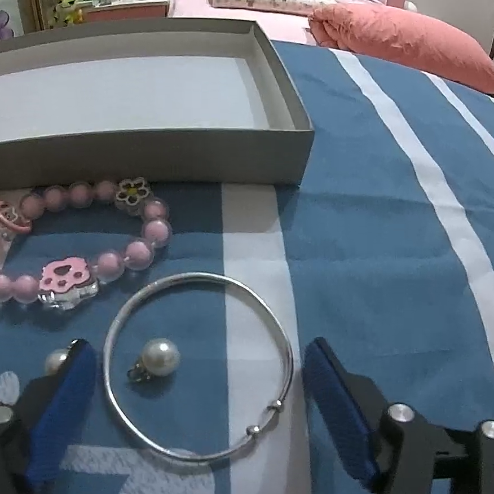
- Sorting detections by x descending, would the pearl earring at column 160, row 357 come before or after an object sitting exactly at the image centre?
- after
- Is the strip of image to the left of the pearl earring narrower than the strip to its right?
- yes
